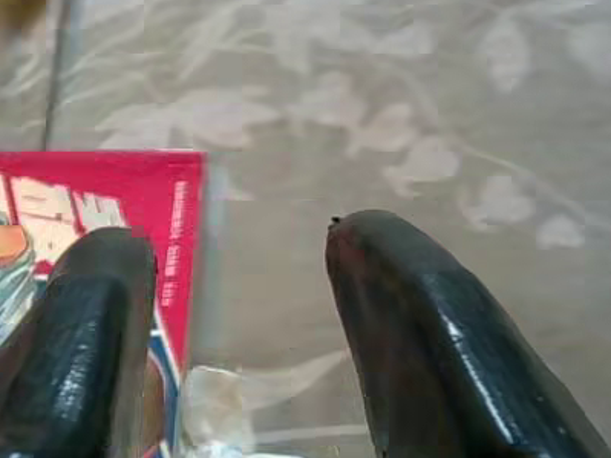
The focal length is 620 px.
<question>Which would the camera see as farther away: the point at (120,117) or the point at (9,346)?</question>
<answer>The point at (120,117)</answer>
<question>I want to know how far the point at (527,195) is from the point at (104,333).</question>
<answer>Around 18.2 cm</answer>
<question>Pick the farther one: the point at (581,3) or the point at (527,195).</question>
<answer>The point at (581,3)</answer>
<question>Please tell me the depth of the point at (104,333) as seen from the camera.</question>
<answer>Around 6.5 cm</answer>
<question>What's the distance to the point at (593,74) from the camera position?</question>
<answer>Around 24.0 cm</answer>
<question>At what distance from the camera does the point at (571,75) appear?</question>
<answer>Around 24.0 cm</answer>
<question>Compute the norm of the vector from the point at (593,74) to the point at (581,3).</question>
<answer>Around 3.6 cm</answer>
